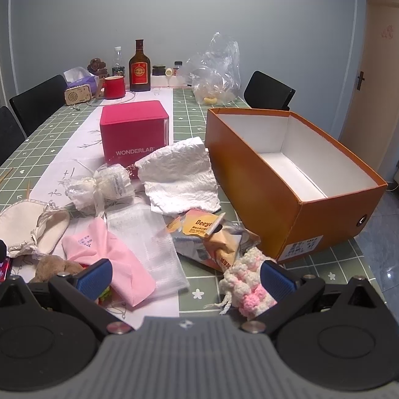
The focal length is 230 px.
**Question:** What's the distance to the open orange cardboard box at pixel [341, 197] from the camera position?
**Answer:** 23.9 cm

**Question:** i need the depth for pixel [100, 62]
**Answer:** 90.5 cm

**Question:** Say which is more distant from the camera: pixel [202, 258] or pixel [268, 17].
**Answer:** Pixel [268, 17]

